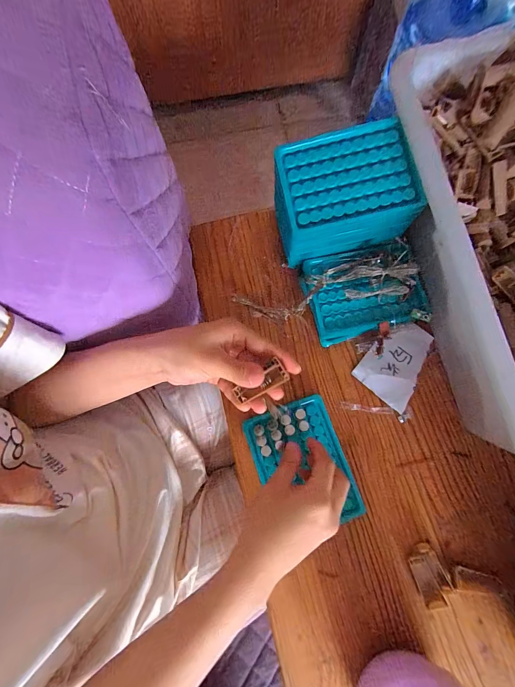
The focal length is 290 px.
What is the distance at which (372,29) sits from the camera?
827mm

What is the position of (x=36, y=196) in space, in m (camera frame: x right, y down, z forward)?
(-0.115, -0.077, 0.153)

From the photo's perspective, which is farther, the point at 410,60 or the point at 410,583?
the point at 410,583

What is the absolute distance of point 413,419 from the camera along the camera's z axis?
1.102ft

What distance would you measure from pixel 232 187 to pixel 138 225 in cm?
93.5

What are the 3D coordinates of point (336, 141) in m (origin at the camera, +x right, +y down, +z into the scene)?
(0.078, -0.199, 0.290)

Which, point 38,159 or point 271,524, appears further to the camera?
point 271,524

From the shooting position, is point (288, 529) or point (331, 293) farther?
point (331, 293)

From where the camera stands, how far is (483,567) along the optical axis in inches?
11.77

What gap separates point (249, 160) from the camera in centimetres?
99.2

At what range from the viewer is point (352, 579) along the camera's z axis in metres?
0.31

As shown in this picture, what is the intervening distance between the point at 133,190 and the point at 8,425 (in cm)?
19.3

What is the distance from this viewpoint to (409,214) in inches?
11.40

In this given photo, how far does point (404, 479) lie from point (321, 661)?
201 mm

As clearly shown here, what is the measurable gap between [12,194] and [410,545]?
0.44 m

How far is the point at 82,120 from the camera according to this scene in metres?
0.15

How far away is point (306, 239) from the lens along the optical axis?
0.30 meters

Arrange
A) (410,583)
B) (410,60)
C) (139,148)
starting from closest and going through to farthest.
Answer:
(139,148) → (410,60) → (410,583)

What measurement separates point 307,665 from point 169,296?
1.290ft

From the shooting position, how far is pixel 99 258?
0.20 m

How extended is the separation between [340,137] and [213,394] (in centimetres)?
32.6

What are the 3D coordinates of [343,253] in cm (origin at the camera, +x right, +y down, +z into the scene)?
(10.2, -10.6, 34.6)

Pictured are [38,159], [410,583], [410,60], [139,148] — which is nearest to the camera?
[38,159]
